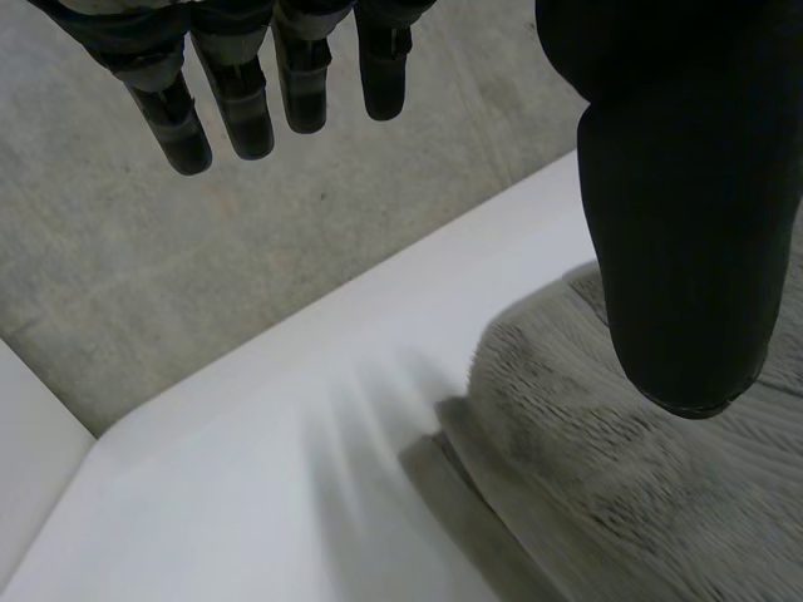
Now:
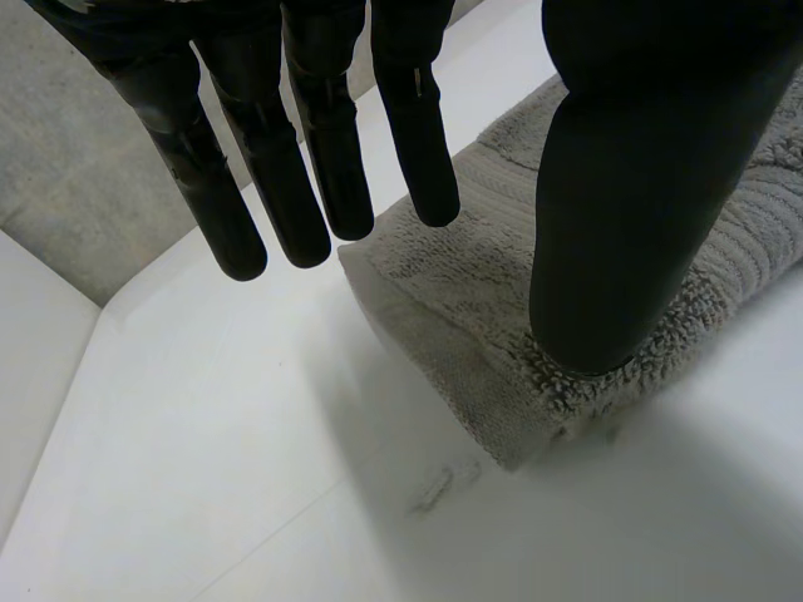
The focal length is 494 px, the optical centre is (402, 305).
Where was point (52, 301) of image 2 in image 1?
[37, 434]
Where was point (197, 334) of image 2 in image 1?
[181, 564]
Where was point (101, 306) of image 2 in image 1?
[96, 436]
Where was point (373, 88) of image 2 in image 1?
[436, 232]
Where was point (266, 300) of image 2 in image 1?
[281, 547]
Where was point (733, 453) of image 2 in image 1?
out of view
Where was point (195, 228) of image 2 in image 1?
[218, 361]
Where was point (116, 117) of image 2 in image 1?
[157, 236]
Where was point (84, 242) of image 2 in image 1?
[94, 362]
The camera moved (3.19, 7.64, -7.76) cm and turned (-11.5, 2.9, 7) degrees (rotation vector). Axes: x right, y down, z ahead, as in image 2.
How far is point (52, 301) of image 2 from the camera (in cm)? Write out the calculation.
In image 1: (37, 434)
Lens distortion: small
With the camera's turn undone = (37, 434) rotated by (11.5, -2.9, -7) degrees = (26, 380)
Disparity in y = 380 − 301 = 79 px
Pixels from centre = 380 − 305 = 75 px
Depth = (focal length × move down − pixels from centre × move ahead) ÷ disparity = (494 × 7.64 − 75 × (-7.76)) ÷ 79 = (3774.16 − (-582)) ÷ 79 = 4356.16 ÷ 79 = 55.1 cm
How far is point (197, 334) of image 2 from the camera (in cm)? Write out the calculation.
In image 1: (181, 564)
Lens distortion: small
With the camera's turn undone = (181, 564) rotated by (11.5, -2.9, -7) degrees = (196, 476)
Disparity in y = 476 − 334 = 142 px
Pixels from centre = 476 − 305 = 171 px
Depth = (focal length × move down − pixels from centre × move ahead) ÷ disparity = (494 × 7.64 − 171 × (-7.76)) ÷ 142 = (3774.16 − (-1326.96)) ÷ 142 = 5101.12 ÷ 142 = 35.9 cm
